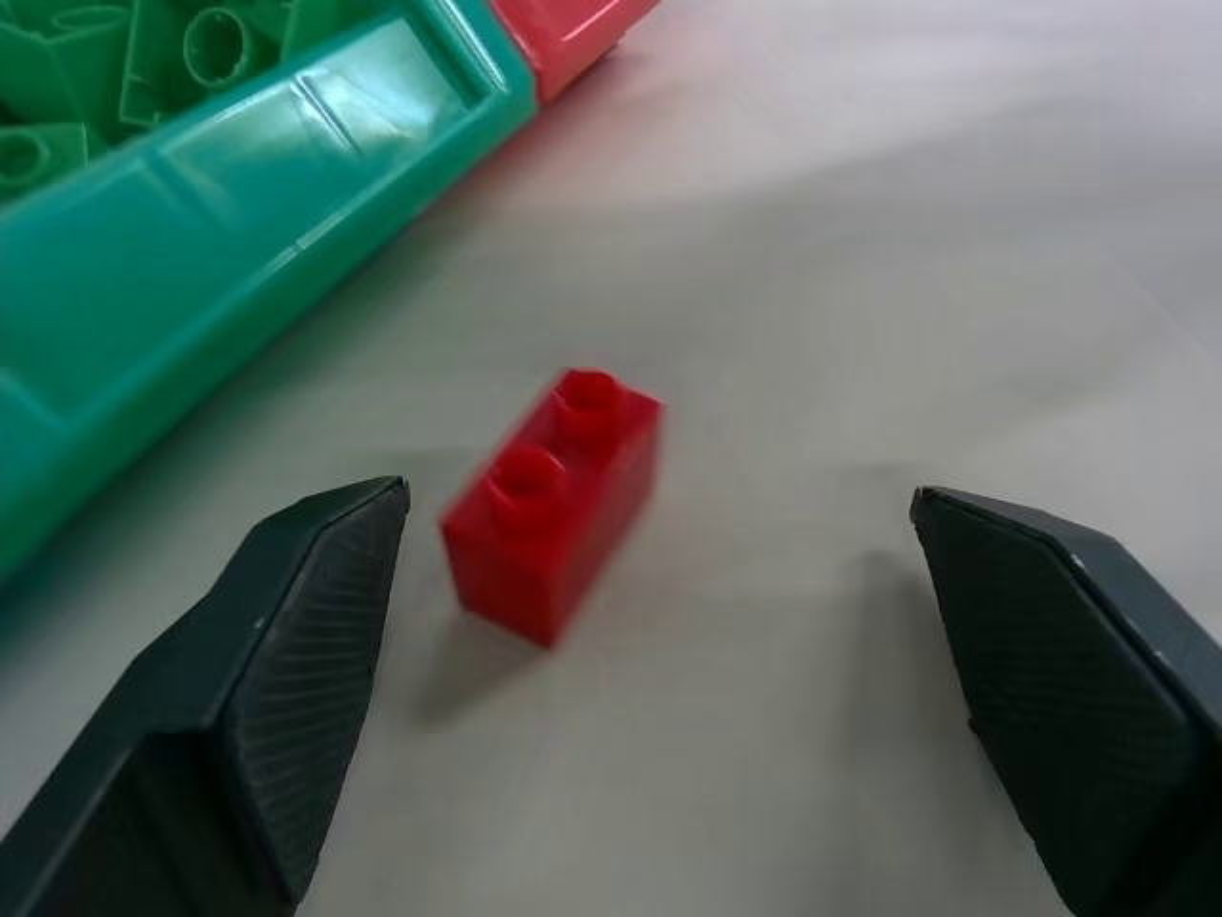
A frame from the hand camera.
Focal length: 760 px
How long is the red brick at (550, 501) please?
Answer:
Approximately 0.040 meters.
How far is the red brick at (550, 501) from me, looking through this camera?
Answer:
It's roughly 0.096 meters from the lens.
